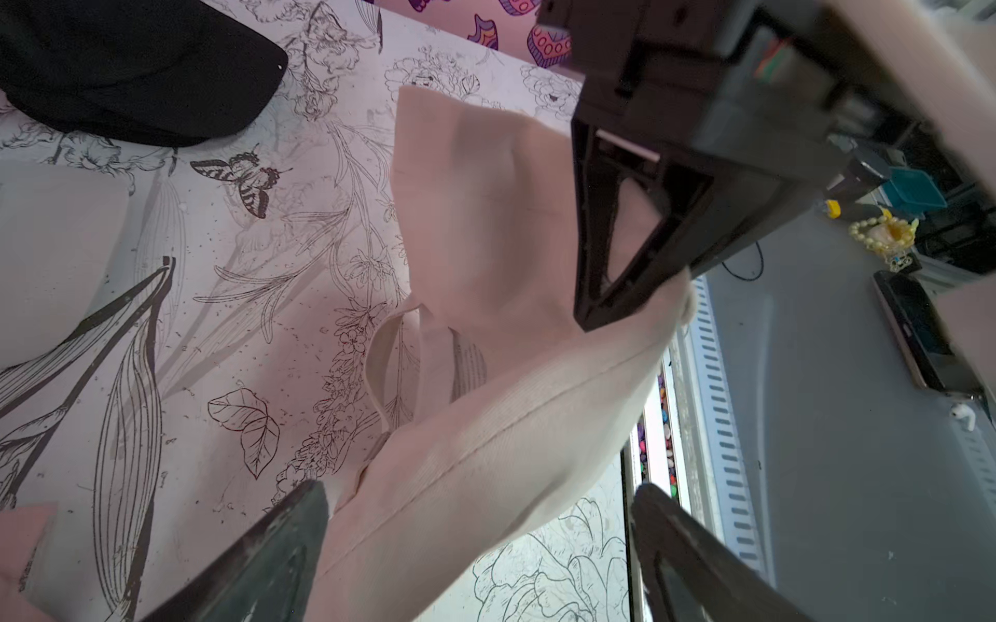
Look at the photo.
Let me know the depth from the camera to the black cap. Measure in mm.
322 mm
